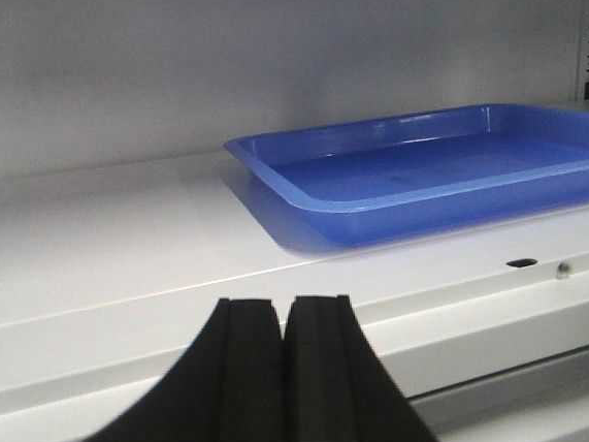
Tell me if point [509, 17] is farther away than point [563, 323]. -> Yep
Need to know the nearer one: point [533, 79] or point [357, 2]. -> Point [357, 2]
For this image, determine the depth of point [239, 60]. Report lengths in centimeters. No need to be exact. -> 59 cm
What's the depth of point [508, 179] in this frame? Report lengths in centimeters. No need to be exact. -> 30 cm
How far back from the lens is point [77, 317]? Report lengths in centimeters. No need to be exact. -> 25 cm
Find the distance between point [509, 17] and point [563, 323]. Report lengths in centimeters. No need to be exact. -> 57 cm
